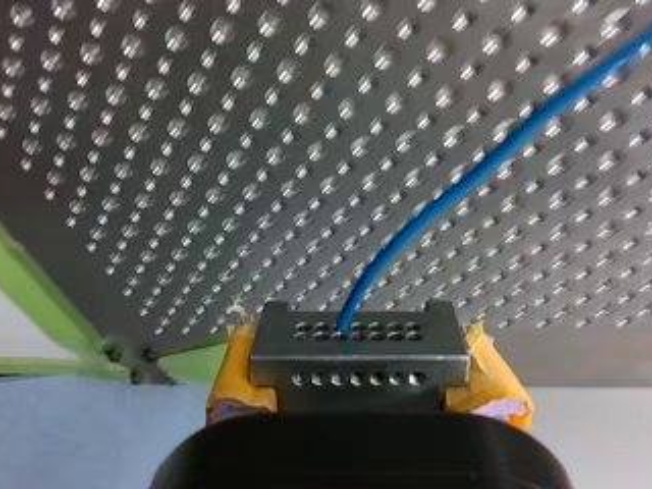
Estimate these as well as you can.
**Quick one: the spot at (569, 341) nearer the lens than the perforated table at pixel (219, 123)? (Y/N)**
N

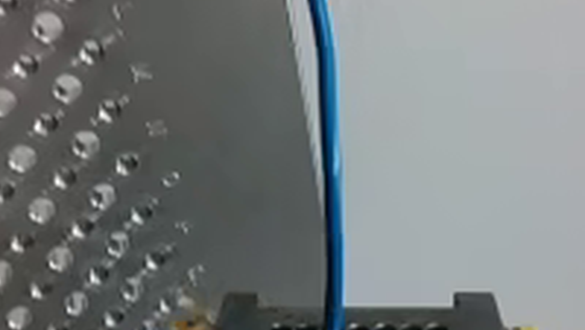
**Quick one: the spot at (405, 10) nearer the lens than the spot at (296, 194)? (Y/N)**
N

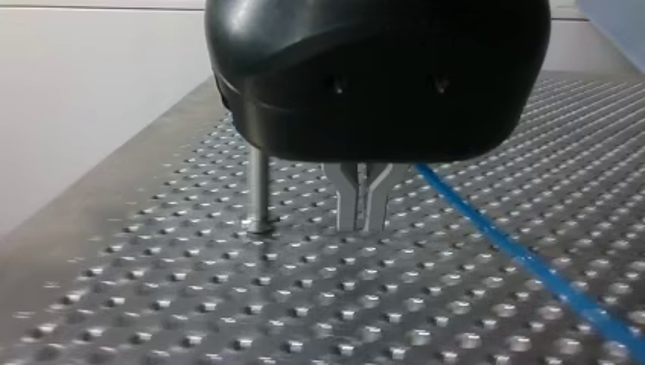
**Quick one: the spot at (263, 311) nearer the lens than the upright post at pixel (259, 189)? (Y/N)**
Y

